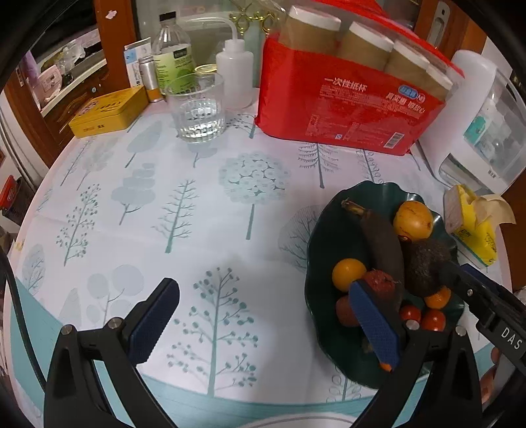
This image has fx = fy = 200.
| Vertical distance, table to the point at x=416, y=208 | 2 inches |
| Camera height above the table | 7 inches |
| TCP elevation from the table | 2 inches |
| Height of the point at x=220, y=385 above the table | 0 inches |
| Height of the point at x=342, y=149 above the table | 0 inches |
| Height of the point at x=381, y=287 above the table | 2 inches |
